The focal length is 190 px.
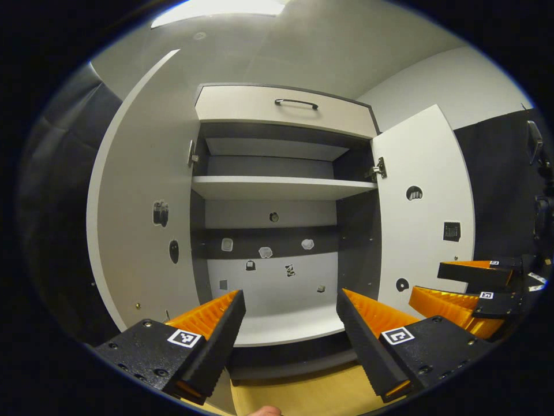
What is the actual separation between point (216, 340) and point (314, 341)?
53.6cm

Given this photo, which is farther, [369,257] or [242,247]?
[242,247]

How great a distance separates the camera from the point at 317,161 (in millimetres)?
733

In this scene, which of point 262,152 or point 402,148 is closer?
point 402,148

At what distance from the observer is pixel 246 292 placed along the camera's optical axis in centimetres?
62.5

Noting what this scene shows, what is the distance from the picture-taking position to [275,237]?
26.60 inches

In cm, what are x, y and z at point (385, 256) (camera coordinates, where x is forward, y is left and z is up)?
(41.6, -28.7, -14.6)

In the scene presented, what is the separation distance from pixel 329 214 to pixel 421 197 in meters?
0.449

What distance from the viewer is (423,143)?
0.277m

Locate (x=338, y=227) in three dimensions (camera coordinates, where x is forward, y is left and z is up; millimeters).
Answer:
(711, -248, -91)

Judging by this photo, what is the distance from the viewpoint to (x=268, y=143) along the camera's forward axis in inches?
21.50

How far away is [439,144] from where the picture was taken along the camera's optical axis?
235 millimetres

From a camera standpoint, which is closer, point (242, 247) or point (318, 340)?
point (318, 340)

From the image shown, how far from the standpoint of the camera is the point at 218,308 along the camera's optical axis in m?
0.105

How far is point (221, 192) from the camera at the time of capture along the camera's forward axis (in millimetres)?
483

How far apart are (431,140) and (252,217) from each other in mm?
608

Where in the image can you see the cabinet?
[284,188]

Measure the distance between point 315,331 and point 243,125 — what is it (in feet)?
2.114
